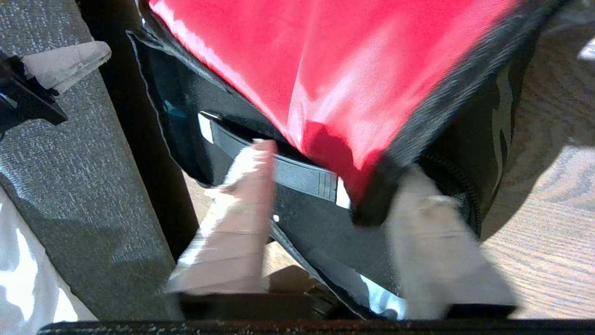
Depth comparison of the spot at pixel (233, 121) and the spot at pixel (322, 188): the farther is the spot at pixel (233, 121).
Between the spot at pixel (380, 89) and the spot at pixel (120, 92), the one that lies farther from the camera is the spot at pixel (120, 92).
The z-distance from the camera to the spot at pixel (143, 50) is 0.278 m.
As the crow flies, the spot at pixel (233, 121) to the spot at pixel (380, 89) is 0.150 m.
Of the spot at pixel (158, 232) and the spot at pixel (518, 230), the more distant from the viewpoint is the spot at pixel (158, 232).
